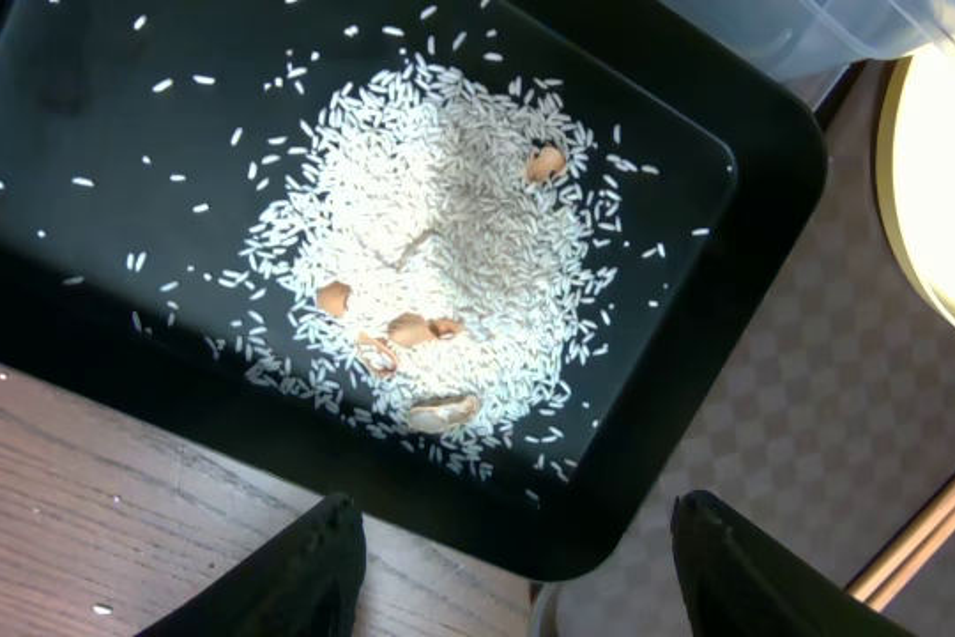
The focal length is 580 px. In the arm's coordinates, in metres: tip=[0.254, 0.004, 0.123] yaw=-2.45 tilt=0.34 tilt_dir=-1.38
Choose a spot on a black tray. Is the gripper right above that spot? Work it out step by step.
Black tray: at (62, 121)
Going straight down, the gripper lands at: (456, 355)
Error right in the image ≈ -0.130 m
Error up in the image ≈ 0.081 m
Image right, in the arm's axes = (cos(yaw), sin(yaw)) = (cos(-2.45), sin(-2.45)) = (-0.770, -0.638)
Image up, in the arm's axes = (-sin(yaw), cos(yaw)) = (0.638, -0.770)
Move = error right × image right + error up × image up = -0.130 × (-0.770, -0.638) + 0.081 × (0.638, -0.770) = (0.152, 0.021) m
New position = tip + move = (0.254, 0.004) + (0.152, 0.021) = (0.406, 0.025) m
Distance to move = √(0.152² + 0.021²) = 0.153 m
Lined up (within 0.02 m)? 0.153 ≥ 0.02, so no
